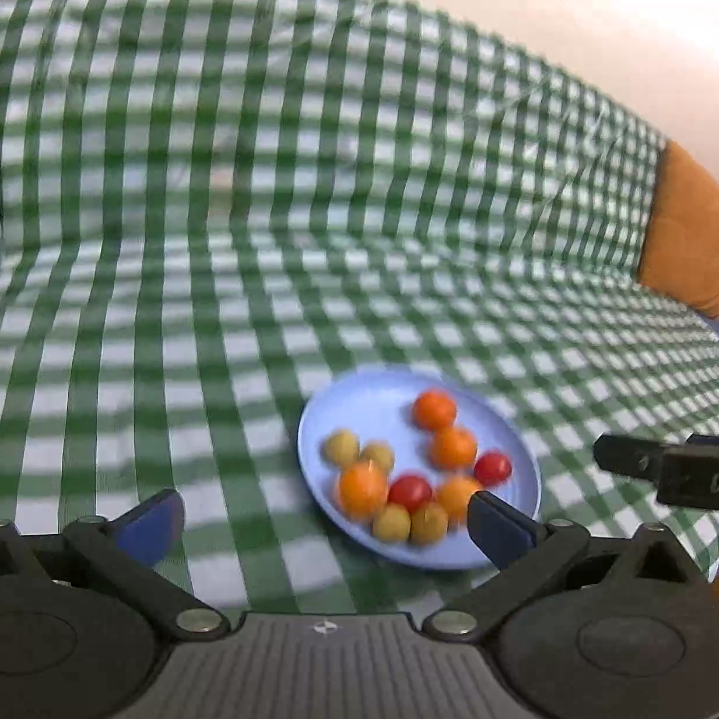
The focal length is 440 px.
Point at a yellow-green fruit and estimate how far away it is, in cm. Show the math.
Location: (393, 522)
Opposite edges: (372, 523), (410, 523)
Apparent span = 410 - 372 = 38 px
Physical span: about 2.5 cm
Depth = focal length * physical span / apparent span = 440 * 2.5 / 38 = 28.9 cm
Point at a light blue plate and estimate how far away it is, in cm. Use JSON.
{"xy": [371, 401], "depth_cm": 38.4}
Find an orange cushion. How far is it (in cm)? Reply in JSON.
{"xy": [679, 246], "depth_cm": 84.0}
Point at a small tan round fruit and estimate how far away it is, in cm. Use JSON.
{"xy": [429, 522], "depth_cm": 27.8}
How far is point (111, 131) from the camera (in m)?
0.447
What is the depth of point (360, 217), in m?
0.654
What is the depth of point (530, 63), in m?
0.581
